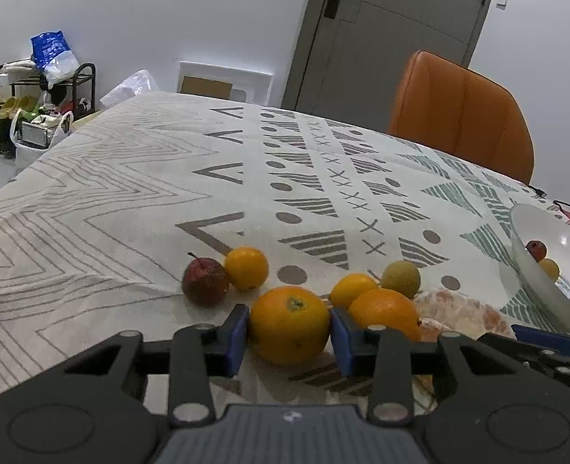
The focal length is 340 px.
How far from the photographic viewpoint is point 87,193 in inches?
8.48

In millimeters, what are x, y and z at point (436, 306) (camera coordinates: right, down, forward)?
(90, 44, 185)

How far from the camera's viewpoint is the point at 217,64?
146.6 cm

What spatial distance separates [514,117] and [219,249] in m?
0.884

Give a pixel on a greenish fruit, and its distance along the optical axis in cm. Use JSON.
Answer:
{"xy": [402, 279], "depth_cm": 19.8}

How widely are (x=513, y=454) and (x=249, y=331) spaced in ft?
0.364

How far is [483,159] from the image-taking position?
769 mm

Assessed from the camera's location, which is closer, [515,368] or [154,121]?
[515,368]

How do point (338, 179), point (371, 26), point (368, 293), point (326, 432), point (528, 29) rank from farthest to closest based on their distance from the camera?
point (371, 26), point (528, 29), point (338, 179), point (368, 293), point (326, 432)

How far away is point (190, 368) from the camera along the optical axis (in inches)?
3.02

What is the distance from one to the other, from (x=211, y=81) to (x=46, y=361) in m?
1.576

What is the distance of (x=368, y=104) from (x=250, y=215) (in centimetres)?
157.6

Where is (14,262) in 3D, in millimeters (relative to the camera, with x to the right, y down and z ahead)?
(-158, 18, 152)

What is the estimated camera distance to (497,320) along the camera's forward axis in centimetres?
18.2

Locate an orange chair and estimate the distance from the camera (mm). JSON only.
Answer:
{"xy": [464, 109], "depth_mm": 726}

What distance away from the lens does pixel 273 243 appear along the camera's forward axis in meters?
0.216

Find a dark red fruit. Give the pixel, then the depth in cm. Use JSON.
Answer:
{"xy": [204, 281], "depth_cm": 16.5}

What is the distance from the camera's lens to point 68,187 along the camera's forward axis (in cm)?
21.6

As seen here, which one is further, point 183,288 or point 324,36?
point 324,36

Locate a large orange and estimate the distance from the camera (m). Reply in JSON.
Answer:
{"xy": [290, 323], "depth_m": 0.131}

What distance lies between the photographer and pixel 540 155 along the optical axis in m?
0.991

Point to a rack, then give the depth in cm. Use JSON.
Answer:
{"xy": [92, 68], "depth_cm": 136.5}
